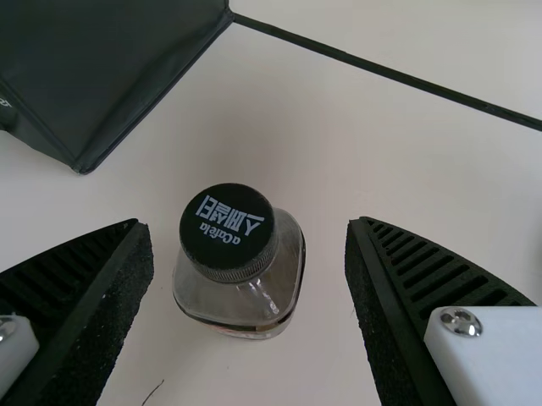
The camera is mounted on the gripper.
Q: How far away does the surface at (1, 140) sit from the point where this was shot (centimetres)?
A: 35.1
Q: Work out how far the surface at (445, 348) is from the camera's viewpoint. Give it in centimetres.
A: 6.3
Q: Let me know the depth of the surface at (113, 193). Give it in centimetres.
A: 32.3
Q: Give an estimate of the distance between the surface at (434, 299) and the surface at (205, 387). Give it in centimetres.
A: 22.6
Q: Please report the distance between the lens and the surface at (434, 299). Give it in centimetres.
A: 7.9
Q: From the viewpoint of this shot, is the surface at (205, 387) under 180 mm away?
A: no
